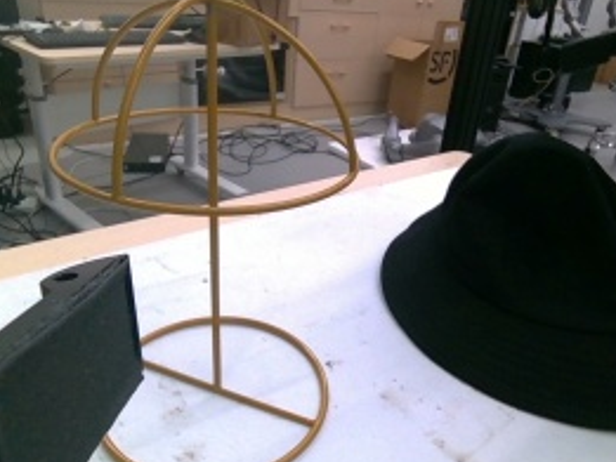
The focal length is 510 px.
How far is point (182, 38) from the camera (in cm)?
176.7
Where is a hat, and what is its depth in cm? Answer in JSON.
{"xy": [539, 260], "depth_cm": 41.3}
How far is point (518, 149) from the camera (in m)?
0.405
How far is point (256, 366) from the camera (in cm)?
39.0
